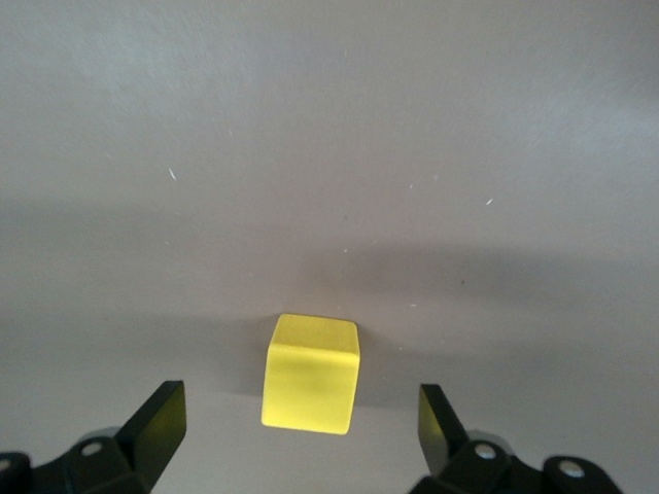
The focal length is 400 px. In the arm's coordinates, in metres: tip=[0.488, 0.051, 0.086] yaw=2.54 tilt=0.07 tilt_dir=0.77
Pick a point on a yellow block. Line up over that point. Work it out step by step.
Yellow block: pixel (312, 367)
Where the gripper would land: (315, 317)
Error right in the image ≈ -0.001 m
Error up in the image ≈ -0.015 m
Image right, in the arm's axes = (cos(yaw), sin(yaw)) = (cos(2.54), sin(2.54)) = (-0.824, 0.566)
Image up, in the arm's axes = (-sin(yaw), cos(yaw)) = (-0.566, -0.824)
Move = error right × image right + error up × image up = -0.001 × (-0.824, 0.566) + (-0.015) × (-0.566, -0.824) = (0.009, 0.012) m
Target = tip + move = (0.488, 0.051) + (0.009, 0.012) = (0.497, 0.063) m
Distance to move = √(0.009² + 0.012²) = 0.015 m
Lined up before moving (within 0.02 m)? 0.015 < 0.02, so yes
